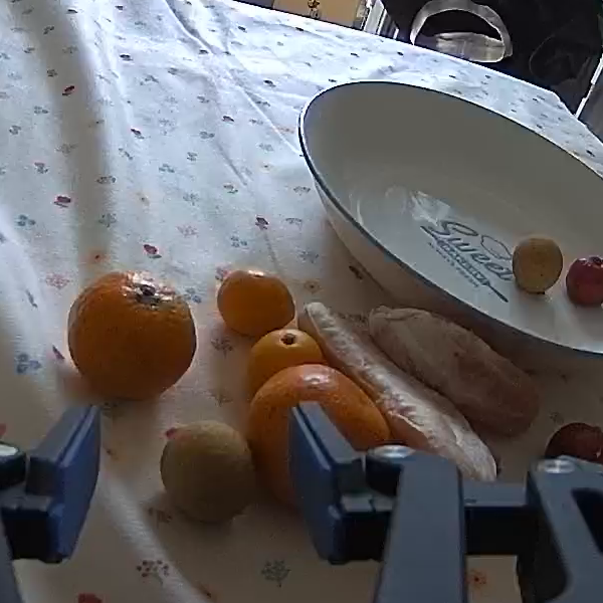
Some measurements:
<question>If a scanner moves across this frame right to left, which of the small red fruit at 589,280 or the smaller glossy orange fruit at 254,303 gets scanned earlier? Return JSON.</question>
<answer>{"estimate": "the small red fruit"}</answer>
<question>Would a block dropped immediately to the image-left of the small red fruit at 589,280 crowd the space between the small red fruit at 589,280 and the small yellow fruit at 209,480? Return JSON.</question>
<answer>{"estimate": "yes"}</answer>
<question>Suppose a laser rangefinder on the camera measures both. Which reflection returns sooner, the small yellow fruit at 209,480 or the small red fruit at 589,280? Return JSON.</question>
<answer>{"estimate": "the small yellow fruit"}</answer>
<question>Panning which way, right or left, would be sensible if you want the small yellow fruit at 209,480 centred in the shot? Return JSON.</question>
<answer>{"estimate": "left"}</answer>
